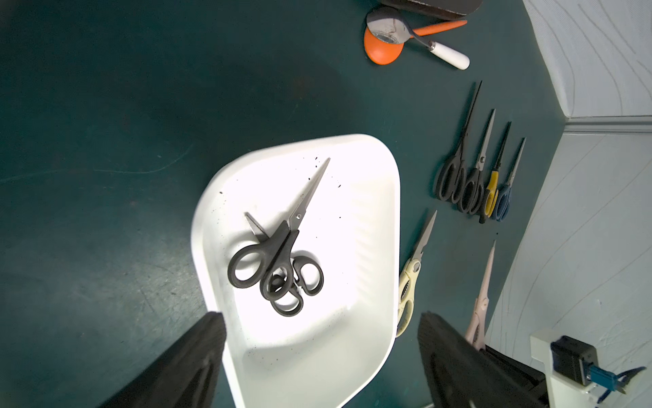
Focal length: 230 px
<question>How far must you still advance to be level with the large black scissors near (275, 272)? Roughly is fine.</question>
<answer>It's 10 cm.</answer>
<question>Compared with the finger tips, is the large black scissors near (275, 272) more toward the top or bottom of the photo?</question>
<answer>The large black scissors near (275, 272) is closer to the top edge than the finger tips.</answer>
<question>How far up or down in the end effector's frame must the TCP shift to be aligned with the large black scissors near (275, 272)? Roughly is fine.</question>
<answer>It's 7 cm down.</answer>
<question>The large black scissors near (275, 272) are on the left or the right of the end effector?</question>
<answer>Left, no doubt.</answer>
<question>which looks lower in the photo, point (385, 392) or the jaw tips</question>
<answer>Point (385, 392) is lower in the photo.</answer>
